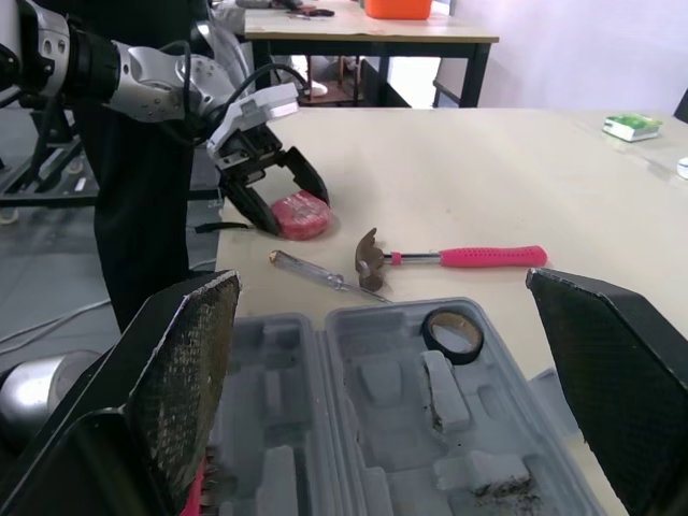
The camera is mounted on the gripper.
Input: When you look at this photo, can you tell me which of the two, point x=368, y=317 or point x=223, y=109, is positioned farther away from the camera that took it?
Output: Point x=223, y=109.
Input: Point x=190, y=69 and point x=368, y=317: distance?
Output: 29.9 cm.
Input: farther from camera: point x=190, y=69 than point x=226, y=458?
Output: Yes.
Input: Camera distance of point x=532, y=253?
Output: 39.2 cm.
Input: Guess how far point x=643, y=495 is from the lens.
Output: 6.4 cm.
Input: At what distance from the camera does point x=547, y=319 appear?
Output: 9.5 cm.
